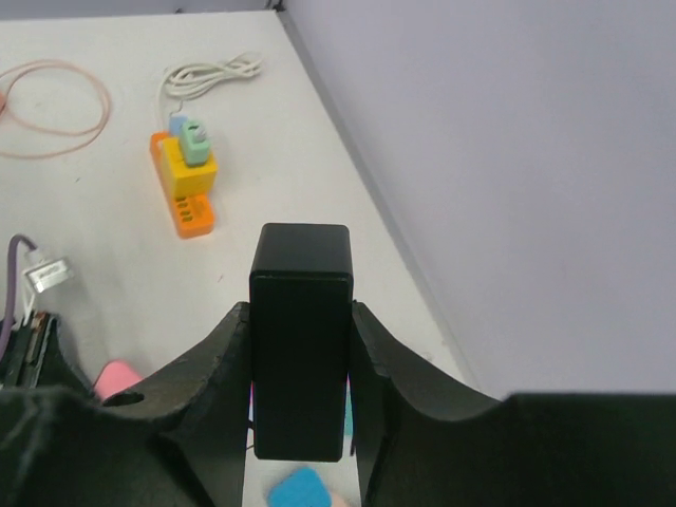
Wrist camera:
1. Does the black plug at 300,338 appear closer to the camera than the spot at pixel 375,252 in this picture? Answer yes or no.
Yes
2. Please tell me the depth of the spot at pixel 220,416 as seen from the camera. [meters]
~0.085 m
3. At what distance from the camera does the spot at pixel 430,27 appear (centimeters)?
~60.1 cm
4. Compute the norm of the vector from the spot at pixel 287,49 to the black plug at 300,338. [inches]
~31.9 in
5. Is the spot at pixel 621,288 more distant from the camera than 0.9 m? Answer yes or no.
No
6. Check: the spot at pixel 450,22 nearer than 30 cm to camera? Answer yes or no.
No
